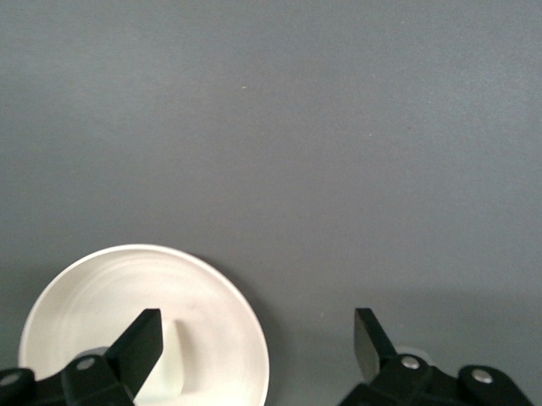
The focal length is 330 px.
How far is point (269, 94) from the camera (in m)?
0.269
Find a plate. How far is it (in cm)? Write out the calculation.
Location: (213, 363)
Opposite edges: (24, 325), (259, 325)
Size in the image = 259 - 24 = 235 px
Actual size: about 18.9 cm
Distance = focal length * actual size / size in the image = 330 * 18.9 / 235 = 26.5 cm
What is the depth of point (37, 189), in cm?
27.9
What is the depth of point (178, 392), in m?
0.280
